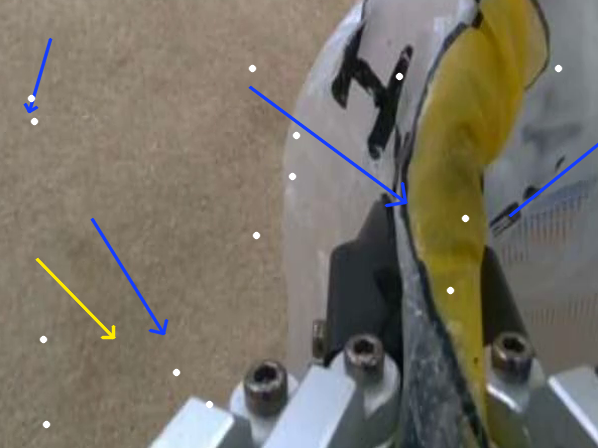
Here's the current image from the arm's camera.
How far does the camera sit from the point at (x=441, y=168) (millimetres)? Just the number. 96
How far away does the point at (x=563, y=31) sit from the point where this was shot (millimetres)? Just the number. 123
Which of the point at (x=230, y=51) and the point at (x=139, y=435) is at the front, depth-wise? point at (x=139, y=435)
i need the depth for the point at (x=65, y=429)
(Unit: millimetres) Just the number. 371
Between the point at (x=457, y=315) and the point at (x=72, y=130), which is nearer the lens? point at (x=457, y=315)
